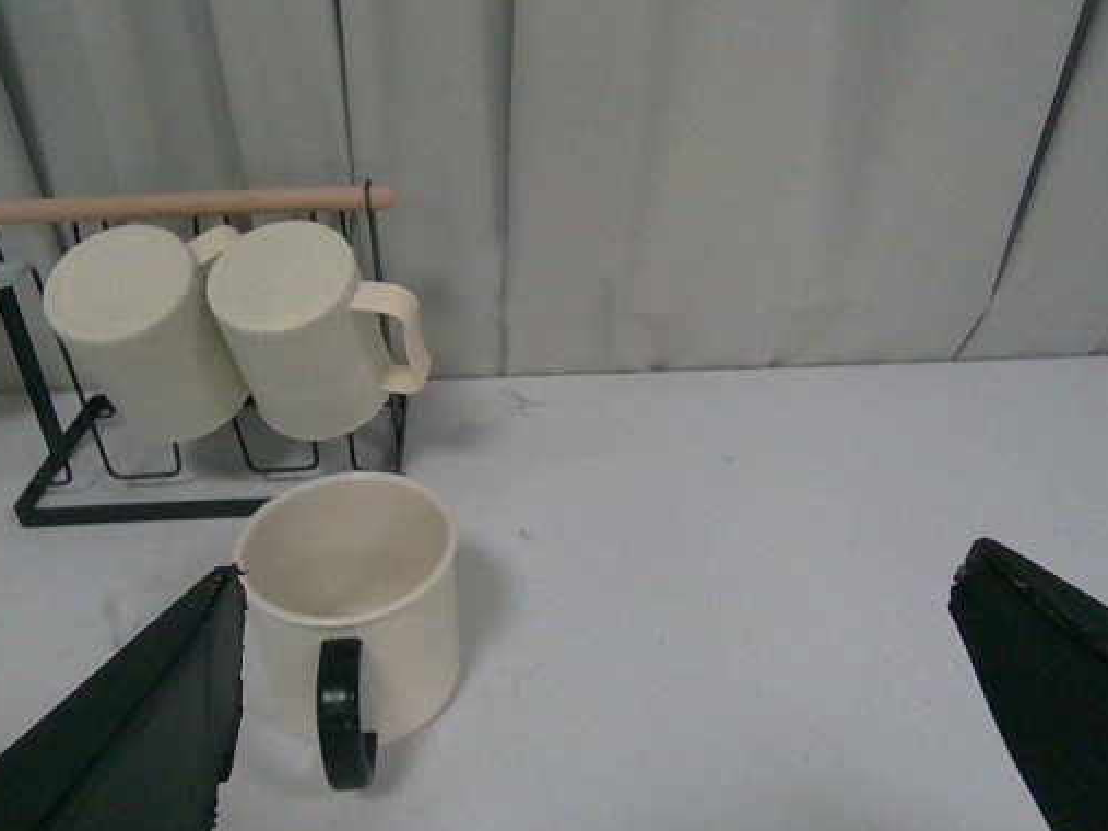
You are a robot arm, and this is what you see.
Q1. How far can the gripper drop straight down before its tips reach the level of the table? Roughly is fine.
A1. I'd estimate 26 cm.

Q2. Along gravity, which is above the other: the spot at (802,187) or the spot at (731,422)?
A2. The spot at (802,187) is higher.

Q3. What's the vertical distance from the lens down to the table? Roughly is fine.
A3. It's 33 cm up.

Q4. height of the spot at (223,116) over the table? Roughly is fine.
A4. Its height is 21 cm.

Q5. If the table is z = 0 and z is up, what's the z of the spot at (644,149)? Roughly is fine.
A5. It's 18 cm up.

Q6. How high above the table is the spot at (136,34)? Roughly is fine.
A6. It's 26 cm up.

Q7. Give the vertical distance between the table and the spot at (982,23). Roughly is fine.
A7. Its height is 25 cm.

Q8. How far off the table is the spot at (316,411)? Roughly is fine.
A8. It's 8 cm up.

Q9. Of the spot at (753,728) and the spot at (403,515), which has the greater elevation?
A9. It's the spot at (403,515).

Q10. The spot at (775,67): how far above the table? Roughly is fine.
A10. It's 23 cm up.

